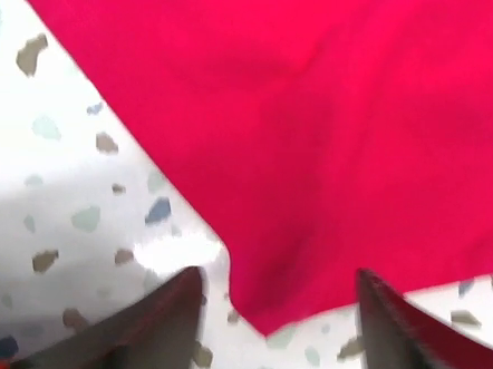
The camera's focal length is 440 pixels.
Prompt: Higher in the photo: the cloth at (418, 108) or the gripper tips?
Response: the cloth at (418, 108)

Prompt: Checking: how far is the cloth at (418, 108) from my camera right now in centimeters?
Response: 20.4 centimeters

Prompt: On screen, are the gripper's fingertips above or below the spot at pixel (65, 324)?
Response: above

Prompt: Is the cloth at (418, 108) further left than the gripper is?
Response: nope

